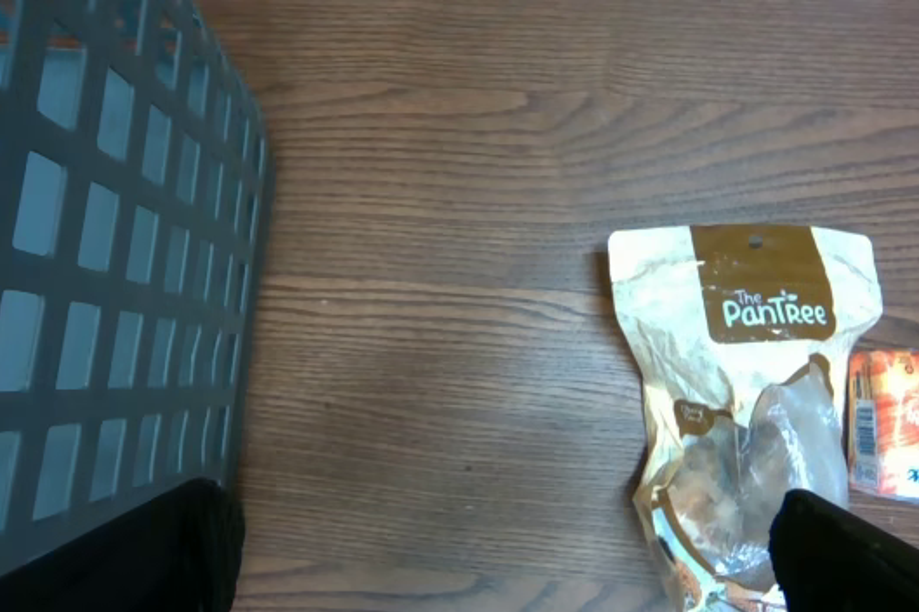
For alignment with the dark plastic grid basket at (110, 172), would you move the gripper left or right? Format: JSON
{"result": "left"}

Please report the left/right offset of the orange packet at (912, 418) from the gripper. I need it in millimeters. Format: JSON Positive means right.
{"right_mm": 214}

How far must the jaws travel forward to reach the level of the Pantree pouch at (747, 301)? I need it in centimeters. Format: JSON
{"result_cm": 18.5}

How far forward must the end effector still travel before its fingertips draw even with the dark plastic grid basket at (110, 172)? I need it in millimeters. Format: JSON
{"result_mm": 107}

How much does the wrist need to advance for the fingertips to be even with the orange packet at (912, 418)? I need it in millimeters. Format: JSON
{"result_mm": 167}

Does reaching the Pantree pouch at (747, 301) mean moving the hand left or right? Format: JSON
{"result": "right"}

